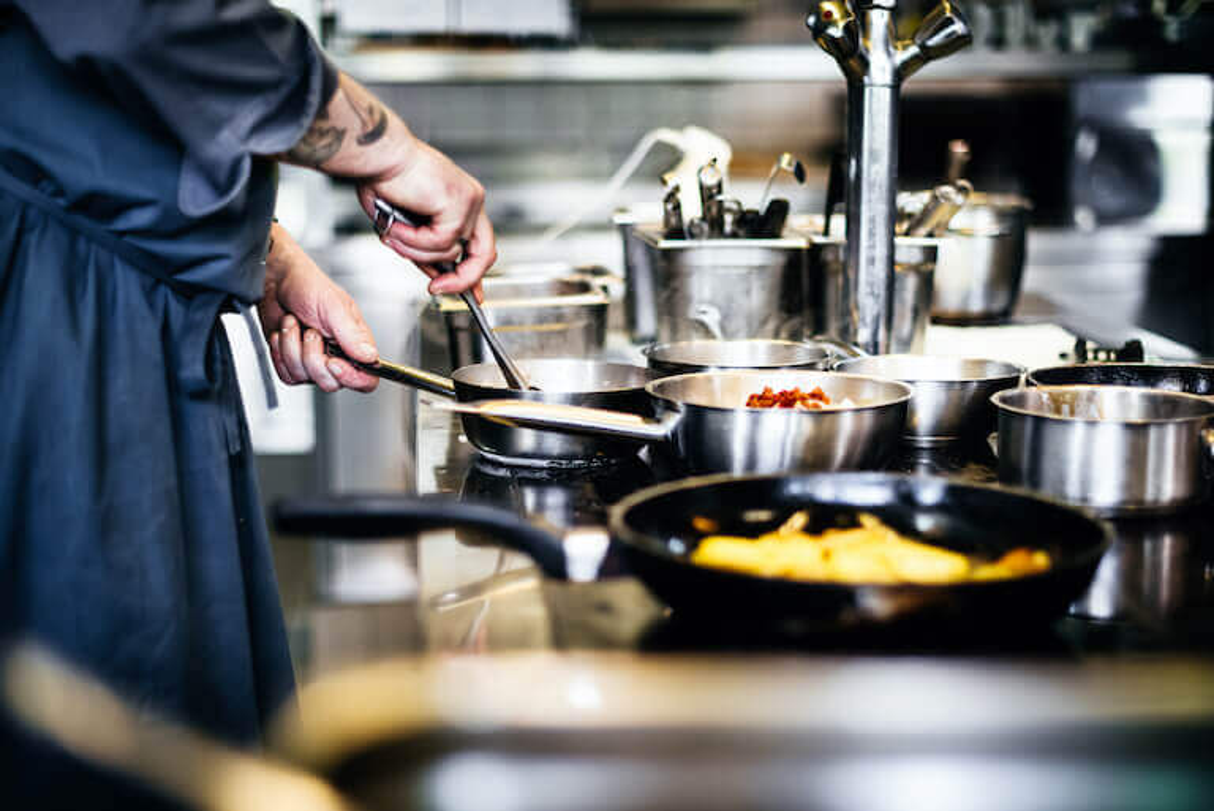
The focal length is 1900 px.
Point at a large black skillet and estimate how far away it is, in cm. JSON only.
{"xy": [756, 511], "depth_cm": 110.4}
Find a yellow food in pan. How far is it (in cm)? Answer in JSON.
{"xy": [859, 557], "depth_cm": 101.5}
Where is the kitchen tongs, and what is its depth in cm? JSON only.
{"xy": [468, 299], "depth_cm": 145.8}
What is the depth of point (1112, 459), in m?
1.182
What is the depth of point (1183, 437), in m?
1.186
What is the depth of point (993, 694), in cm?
76.3
